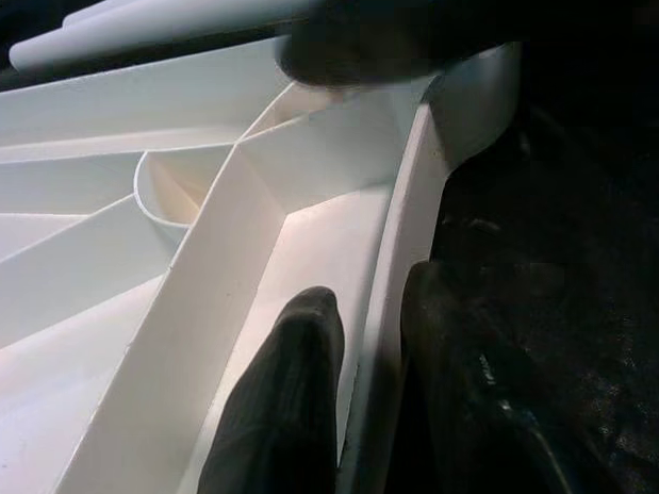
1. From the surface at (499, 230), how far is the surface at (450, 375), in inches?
Around 2.2 in.
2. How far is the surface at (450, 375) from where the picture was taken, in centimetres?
Around 6.6 cm.
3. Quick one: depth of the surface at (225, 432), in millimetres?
Around 63 mm.
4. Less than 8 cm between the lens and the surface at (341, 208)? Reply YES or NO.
NO.
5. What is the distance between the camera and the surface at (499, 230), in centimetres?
Around 11.1 cm.
